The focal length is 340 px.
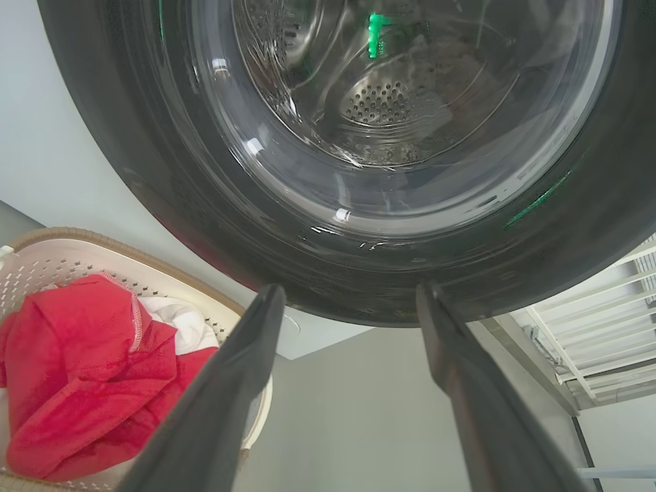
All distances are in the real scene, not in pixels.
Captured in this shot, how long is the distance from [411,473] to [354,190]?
29.93 inches

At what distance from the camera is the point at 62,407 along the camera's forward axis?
0.307 meters

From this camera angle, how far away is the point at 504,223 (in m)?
0.320

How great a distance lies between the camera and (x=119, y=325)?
0.368 m

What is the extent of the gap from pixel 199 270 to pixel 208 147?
0.685 ft

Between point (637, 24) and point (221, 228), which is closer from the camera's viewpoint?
point (637, 24)

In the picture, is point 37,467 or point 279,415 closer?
point 37,467

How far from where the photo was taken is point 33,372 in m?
0.324

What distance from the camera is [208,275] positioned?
0.477 metres

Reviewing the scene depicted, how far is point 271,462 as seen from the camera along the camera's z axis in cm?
56.3

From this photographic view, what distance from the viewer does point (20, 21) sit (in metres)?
0.275

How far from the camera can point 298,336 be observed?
0.570 metres

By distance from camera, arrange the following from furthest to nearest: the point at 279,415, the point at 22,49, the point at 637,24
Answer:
1. the point at 279,415
2. the point at 22,49
3. the point at 637,24

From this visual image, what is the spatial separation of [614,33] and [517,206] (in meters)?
0.151

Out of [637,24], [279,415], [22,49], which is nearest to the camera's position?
[637,24]

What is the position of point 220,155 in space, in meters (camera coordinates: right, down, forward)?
(-0.104, -0.088, 0.327)

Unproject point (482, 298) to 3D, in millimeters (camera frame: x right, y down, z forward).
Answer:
(156, 53, 333)

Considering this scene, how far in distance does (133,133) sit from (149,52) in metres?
0.071

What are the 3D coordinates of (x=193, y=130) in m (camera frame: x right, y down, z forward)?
(-0.121, -0.105, 0.306)

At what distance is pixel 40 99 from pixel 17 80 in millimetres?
23

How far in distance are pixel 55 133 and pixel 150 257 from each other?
0.162 m

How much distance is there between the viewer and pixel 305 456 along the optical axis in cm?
61.4

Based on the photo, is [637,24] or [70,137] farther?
[70,137]
